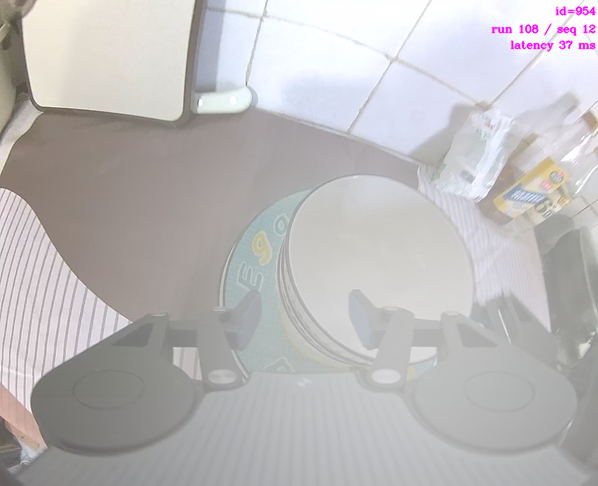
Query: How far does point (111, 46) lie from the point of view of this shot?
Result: The camera is 0.175 meters from point (111, 46).
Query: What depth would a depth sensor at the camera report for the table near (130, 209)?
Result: Roughly 0.229 meters.
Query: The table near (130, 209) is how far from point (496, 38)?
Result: The distance is about 0.420 meters.
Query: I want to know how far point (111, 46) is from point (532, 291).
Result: About 0.701 meters.
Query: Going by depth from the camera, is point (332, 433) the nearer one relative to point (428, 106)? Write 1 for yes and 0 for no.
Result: 1
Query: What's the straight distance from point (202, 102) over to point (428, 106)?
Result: About 0.271 meters, straight-line.
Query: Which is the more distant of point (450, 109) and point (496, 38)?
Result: Point (450, 109) lies farther out.
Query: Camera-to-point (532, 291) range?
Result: I'd say 0.379 meters.
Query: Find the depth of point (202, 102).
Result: 0.278 meters or so.
